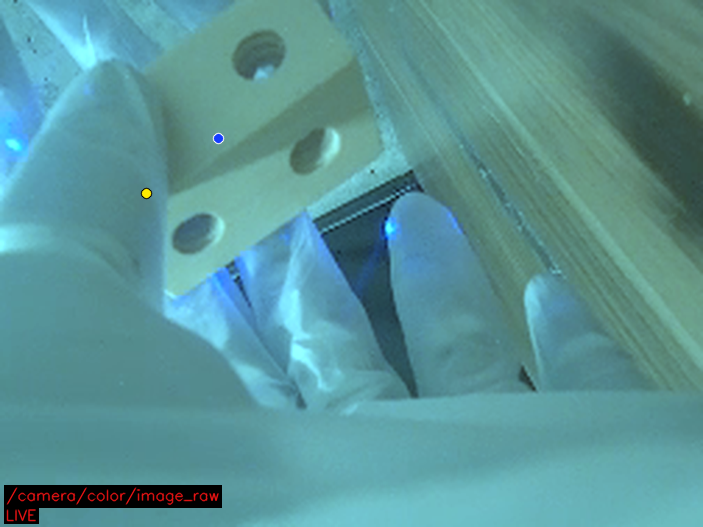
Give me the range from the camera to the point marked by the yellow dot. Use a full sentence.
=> The point marked by the yellow dot appears at a camera distance of 0.100 m.
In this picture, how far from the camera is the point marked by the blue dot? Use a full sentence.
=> The estimated depth of the point marked by the blue dot from the camera is 0.127 m.
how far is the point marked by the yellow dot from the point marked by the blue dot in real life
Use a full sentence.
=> Going straight from the point marked by the blue dot to the point marked by the yellow dot covers 0.030 m.
